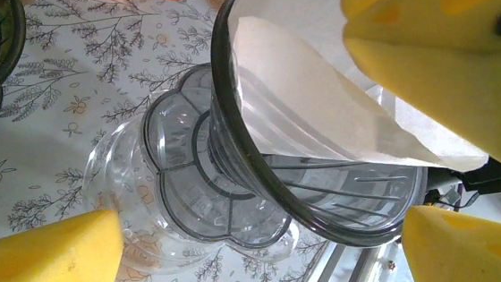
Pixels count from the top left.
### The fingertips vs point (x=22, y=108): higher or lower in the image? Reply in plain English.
The fingertips are lower in the image.

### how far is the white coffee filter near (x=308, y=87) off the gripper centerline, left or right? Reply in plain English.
In the left-right direction, the white coffee filter near (x=308, y=87) is displaced from the claw by 12 mm right.

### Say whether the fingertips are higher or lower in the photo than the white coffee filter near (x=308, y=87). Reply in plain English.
In the photo, the fingertips appear lower than the white coffee filter near (x=308, y=87).

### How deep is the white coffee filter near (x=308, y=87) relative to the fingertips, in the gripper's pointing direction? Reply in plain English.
In the gripper's forward direction, the gap from the tips to the white coffee filter near (x=308, y=87) measures 18 mm.

